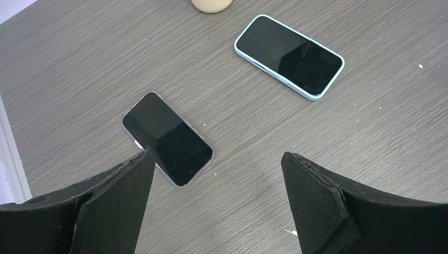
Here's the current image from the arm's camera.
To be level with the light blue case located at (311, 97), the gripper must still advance 14.8 centimeters.
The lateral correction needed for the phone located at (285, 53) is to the right.
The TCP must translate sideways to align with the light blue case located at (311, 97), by 12.3 centimeters to the right.
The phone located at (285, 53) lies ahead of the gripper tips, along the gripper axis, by 21.3 centimeters.
